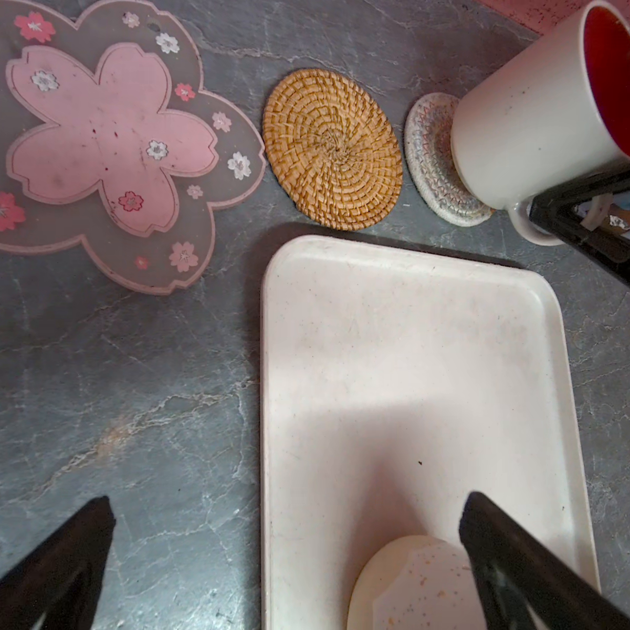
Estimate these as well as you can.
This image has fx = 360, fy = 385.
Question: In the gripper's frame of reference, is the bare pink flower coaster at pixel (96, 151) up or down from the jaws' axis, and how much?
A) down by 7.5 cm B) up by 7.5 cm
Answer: B

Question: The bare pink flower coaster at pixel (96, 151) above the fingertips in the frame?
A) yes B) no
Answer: A

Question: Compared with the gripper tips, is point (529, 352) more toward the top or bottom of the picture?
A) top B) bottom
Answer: A

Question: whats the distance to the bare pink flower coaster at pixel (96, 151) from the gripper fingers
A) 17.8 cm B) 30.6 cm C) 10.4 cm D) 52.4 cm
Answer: A

